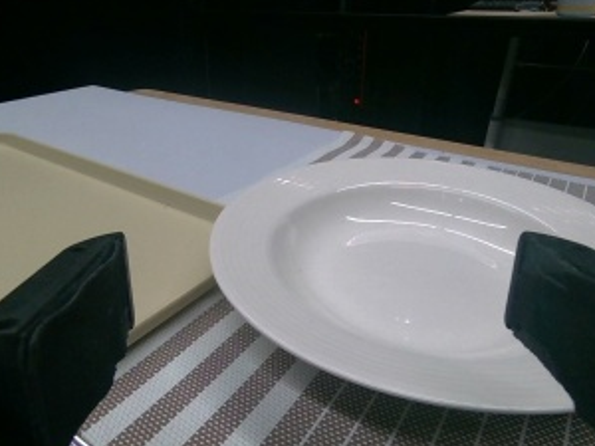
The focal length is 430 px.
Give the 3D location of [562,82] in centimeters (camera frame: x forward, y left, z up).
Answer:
(147.2, -88.4, 47.1)

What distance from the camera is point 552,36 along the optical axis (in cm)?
104.0

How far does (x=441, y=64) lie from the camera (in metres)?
1.672

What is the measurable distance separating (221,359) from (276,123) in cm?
38.0

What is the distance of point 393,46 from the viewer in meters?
1.787

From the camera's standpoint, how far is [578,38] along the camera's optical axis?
101.5 cm

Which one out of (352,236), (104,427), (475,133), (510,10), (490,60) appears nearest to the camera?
(104,427)

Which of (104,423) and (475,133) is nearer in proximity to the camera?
(104,423)

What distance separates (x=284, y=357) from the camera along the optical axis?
19.1 centimetres

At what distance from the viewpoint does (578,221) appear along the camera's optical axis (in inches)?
9.36

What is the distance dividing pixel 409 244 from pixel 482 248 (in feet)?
0.134

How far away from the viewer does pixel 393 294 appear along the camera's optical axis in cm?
22.4

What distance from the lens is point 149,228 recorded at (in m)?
0.287

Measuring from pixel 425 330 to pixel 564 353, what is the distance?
12.4 cm

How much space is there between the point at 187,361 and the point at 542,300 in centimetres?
14.8

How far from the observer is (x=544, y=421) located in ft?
0.540

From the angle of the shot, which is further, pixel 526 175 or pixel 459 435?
pixel 526 175

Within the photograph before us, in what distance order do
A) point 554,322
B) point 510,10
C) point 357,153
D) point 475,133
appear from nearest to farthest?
point 554,322
point 357,153
point 510,10
point 475,133

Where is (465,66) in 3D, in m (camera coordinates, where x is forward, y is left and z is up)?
(1.624, -0.621, 0.582)

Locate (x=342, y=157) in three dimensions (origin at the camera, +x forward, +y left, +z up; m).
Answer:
(0.417, -0.042, 0.063)

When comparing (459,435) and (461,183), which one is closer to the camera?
(459,435)

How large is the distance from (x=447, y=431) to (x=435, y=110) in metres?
1.741

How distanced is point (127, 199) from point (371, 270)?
0.197 m
